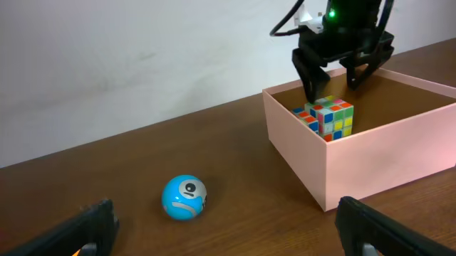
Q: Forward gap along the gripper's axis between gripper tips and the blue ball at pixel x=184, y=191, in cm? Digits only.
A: 15.3
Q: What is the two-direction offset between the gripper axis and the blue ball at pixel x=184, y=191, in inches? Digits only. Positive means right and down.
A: -2.2, 4.9
